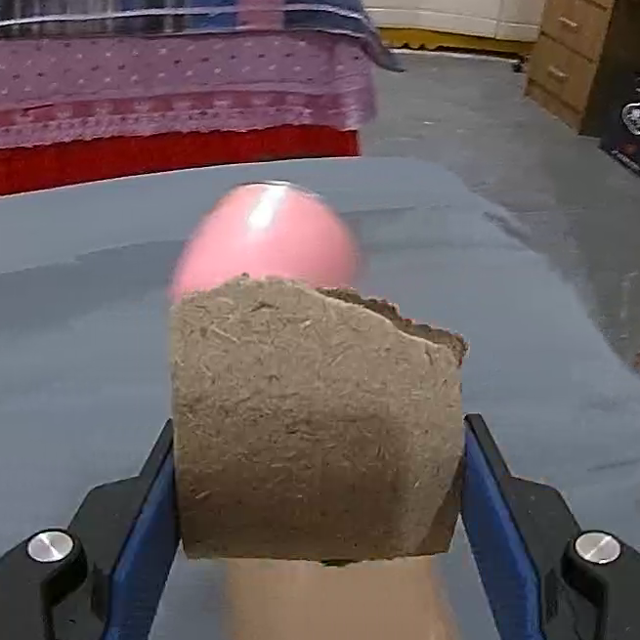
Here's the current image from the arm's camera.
> Across, is the brown fibre scrap bigger than 0.07 m?
No
> I'd like the distance from the camera to the brown fibre scrap.
About 0.106 m
